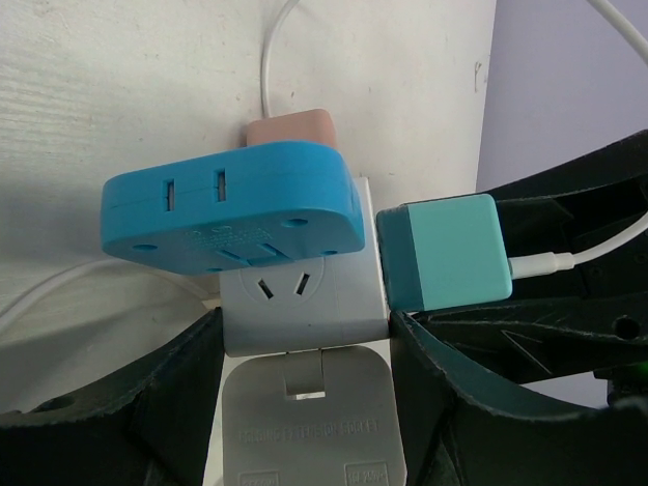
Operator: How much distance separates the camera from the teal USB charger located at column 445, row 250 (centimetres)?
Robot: 14.7cm
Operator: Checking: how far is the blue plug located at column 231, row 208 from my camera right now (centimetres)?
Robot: 9.1cm
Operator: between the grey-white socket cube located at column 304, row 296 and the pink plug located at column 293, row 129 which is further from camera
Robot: The pink plug
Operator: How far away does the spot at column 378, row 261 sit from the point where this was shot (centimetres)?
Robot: 14.1cm
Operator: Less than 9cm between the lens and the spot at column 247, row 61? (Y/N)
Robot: N
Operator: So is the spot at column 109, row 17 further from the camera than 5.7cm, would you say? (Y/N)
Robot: Y
